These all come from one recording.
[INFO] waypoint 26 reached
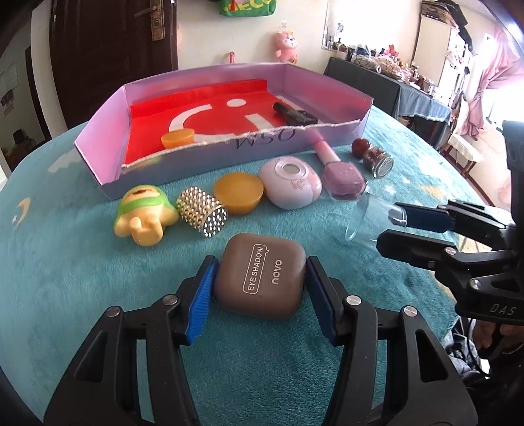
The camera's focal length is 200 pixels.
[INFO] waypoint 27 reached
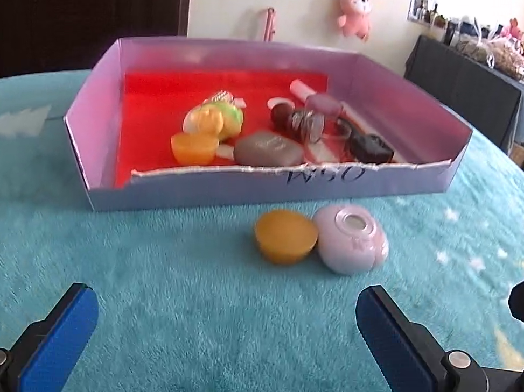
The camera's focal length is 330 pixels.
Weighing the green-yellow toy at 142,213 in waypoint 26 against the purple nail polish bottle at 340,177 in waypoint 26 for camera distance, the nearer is the green-yellow toy.
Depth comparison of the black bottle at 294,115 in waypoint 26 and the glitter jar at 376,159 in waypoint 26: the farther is the black bottle.
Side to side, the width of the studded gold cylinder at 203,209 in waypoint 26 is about 25 mm.
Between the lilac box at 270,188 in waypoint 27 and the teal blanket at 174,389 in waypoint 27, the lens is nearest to the teal blanket.
